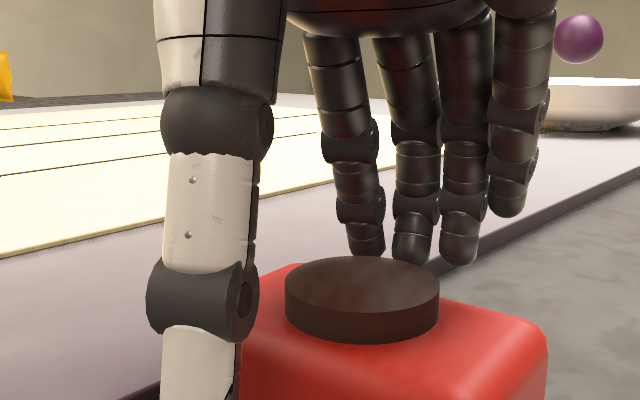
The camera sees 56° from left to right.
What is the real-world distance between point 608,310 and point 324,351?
0.829 feet

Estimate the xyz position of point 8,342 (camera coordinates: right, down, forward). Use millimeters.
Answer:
(-155, 71, 301)

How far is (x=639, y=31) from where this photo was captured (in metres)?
3.350

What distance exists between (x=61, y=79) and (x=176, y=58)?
372.9 cm

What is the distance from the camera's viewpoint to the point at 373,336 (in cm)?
20.9

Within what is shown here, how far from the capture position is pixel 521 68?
22.3cm

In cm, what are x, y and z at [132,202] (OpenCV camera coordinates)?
(-17.4, 0.2, 55.9)

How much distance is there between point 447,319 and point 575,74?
3784mm

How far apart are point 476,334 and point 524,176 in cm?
7.9

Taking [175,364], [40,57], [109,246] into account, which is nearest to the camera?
[175,364]

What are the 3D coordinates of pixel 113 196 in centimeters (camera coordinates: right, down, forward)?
(-19.9, -0.3, 58.3)

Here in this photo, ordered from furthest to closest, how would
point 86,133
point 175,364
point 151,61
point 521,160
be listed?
point 151,61, point 86,133, point 521,160, point 175,364

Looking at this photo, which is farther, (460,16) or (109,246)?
(109,246)

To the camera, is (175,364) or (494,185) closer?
(175,364)

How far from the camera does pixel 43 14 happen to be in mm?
3393

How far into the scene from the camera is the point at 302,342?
21.4cm

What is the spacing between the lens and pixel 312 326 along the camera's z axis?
0.705 ft

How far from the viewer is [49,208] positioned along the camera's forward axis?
0.537m

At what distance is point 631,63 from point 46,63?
3.315 m

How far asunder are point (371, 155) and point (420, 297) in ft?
0.293

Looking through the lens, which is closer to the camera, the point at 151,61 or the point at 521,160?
the point at 521,160

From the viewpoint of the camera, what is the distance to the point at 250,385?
0.741 ft

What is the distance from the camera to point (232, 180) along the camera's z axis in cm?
16.3
